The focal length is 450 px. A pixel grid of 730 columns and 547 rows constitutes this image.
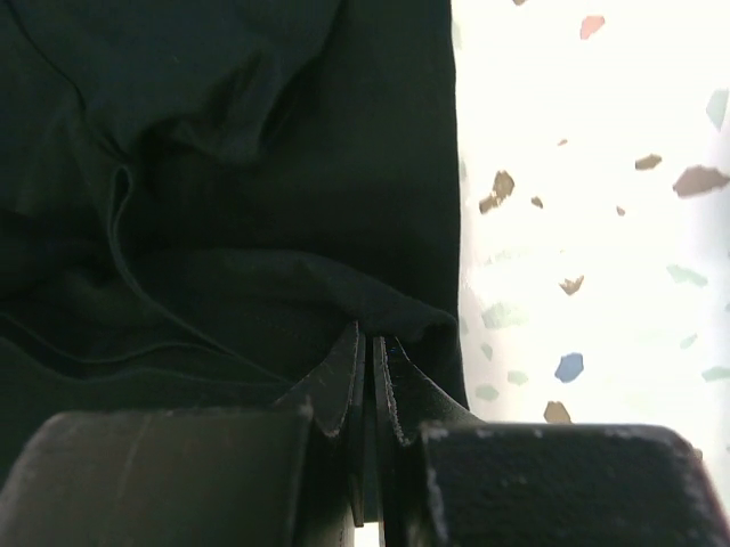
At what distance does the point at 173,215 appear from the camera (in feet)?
0.643

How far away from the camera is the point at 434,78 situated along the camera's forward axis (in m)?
0.174

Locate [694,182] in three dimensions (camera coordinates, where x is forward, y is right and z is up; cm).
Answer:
(18.0, 13.0, 4.0)

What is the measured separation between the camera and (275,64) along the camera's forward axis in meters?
0.174

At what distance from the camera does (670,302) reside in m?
0.193

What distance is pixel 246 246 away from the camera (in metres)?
0.195

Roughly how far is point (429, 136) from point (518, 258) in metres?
0.065

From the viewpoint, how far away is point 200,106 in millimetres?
179

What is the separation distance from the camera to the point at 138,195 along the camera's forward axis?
0.191 m

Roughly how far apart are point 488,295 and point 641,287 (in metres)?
0.065

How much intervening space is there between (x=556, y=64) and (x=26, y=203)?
23.6 cm

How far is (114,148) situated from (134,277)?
0.055 metres

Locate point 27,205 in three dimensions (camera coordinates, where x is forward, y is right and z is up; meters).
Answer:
(0.201, -0.157, 0.034)

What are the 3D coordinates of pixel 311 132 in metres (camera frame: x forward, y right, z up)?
(0.184, -0.026, 0.061)

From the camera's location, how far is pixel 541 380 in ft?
0.683

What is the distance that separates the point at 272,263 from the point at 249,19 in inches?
3.80

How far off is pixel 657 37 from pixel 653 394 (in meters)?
0.151

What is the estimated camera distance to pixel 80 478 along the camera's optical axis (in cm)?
3.2
